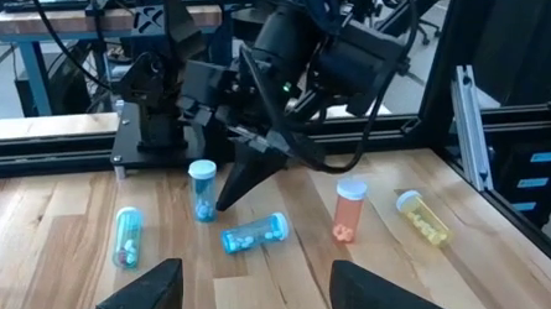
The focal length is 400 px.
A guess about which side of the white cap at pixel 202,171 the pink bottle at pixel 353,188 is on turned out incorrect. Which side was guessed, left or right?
left
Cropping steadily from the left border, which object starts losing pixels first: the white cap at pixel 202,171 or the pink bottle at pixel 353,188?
the white cap
